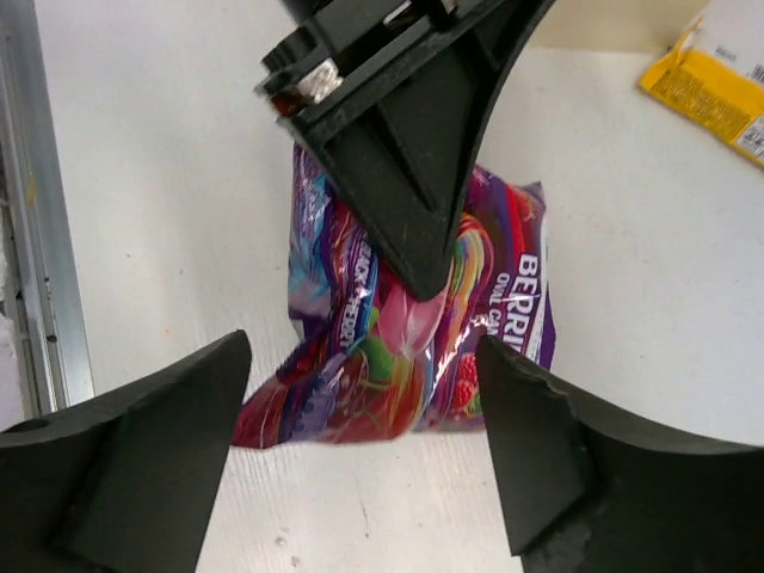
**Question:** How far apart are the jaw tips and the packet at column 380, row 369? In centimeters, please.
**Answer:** 2.2 centimeters

